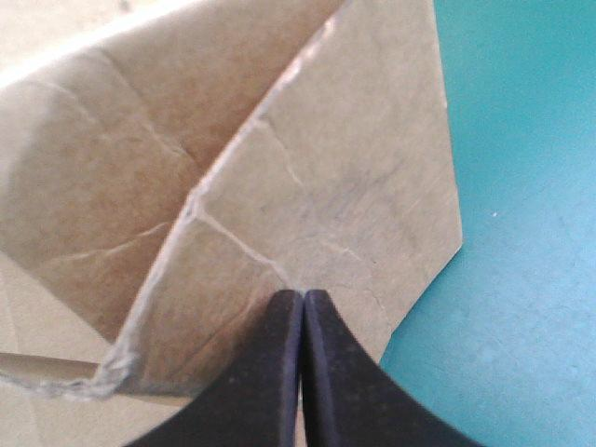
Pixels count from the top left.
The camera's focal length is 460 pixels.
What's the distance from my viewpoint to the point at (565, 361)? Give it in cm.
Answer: 21.1 centimeters.
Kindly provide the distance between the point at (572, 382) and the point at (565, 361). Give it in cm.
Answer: 0.9 centimeters.
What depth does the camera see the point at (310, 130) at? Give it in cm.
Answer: 10.2 centimeters.
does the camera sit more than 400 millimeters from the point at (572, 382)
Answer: Nope.
